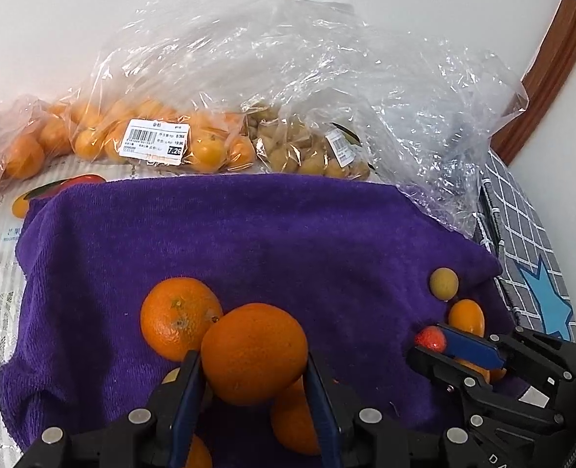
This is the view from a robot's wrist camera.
Input: Camera distance of the point at (133, 158) (millimetres)? Spell it out.
Output: Two hundred twenty-four millimetres
Input: In this picture, how far from the camera is the point at (263, 96) (millimetres)? Spell it out.
Output: Two hundred seventy-seven millimetres
Input: In this picture, how far from the camera is the point at (472, 203) (millimetres)? Spell it out.
Output: Two hundred sixty-three millimetres
